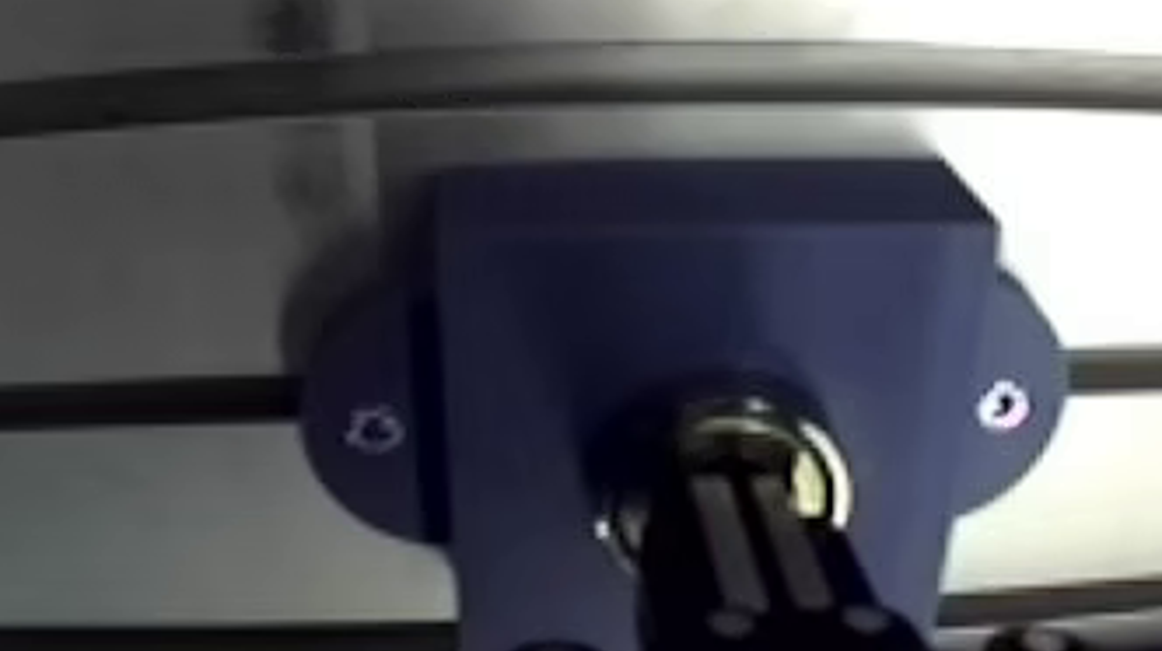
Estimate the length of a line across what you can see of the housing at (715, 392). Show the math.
True span: about 11.8 cm
Endpoints: (303, 434), (1065, 357)
Apparent span = sqrt((1065 - 303)^2 + (434 - 357)^2) = 766 px
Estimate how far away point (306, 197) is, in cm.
19.1
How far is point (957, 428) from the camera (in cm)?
18.2
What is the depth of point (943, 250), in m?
0.169
